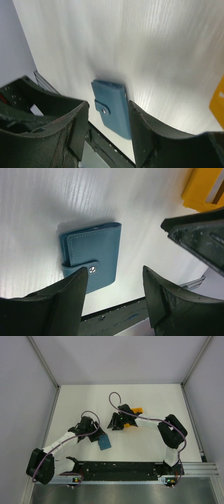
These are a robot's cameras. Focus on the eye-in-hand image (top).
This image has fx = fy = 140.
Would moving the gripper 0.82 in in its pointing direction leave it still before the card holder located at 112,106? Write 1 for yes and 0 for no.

1

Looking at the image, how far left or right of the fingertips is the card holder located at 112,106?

0.2 in to the right or so.

